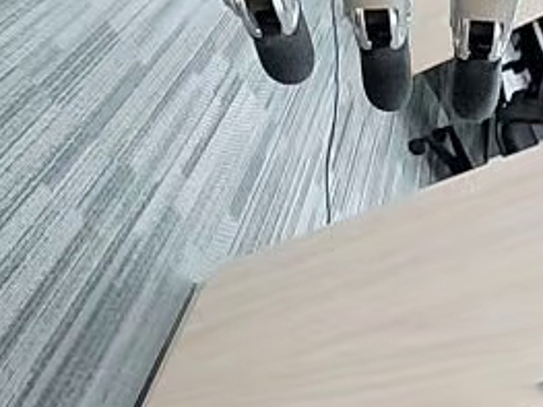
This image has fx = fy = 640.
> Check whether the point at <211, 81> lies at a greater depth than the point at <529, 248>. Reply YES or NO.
YES
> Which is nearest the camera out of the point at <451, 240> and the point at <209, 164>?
the point at <451, 240>
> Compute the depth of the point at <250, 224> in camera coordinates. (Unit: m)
1.39 metres
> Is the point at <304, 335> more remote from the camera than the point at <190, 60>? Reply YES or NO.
NO
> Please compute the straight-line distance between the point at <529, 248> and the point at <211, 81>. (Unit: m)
0.96 metres
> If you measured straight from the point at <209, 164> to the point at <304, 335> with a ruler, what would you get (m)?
0.66 metres
